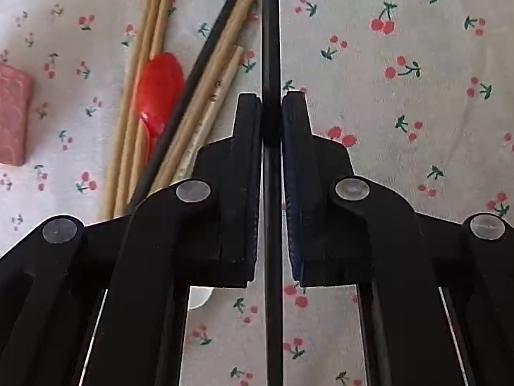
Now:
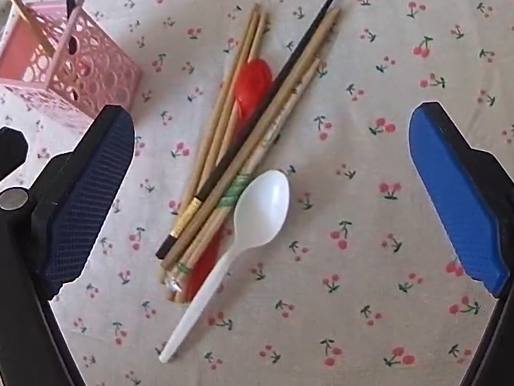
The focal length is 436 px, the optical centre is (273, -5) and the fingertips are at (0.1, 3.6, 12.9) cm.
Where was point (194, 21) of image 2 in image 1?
[85, 6]
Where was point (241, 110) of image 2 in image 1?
[148, 127]
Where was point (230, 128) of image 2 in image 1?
[137, 153]
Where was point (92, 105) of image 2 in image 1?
out of view
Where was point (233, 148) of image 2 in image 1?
[144, 181]
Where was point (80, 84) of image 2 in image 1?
out of view
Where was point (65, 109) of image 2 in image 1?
out of view
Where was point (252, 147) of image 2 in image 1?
[167, 179]
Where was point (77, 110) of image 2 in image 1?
out of view
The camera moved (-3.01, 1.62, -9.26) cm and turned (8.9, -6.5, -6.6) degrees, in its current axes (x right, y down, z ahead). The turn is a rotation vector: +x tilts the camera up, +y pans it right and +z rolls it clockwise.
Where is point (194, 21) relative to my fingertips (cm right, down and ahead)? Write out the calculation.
Same point in image 1: (85, 6)
Lens distortion: too large to triangulate
Depth ≈ 38.7 cm
Right of the camera ≈ -7.2 cm
Down from the camera ≈ 2.3 cm
From the fingertips = (right, down, depth) - fingertips = (-7.2, 2.3, 38.7) - (0.1, 3.6, 12.9) = (-7.3, -1.3, 25.8) cm
Between the fingers? no
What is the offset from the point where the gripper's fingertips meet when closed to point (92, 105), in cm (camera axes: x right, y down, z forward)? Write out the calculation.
Same point in image 1: out of view, so can't triangulate
Depth ≈ 30.5 cm
Right of the camera ≈ -13.8 cm
Down from the camera ≈ 8.4 cm
From the fingertips = (right, down, depth) - fingertips = (-13.8, 8.4, 30.5) - (0.1, 3.6, 12.9) = (-13.9, 4.8, 17.6) cm
Between the fingers? no
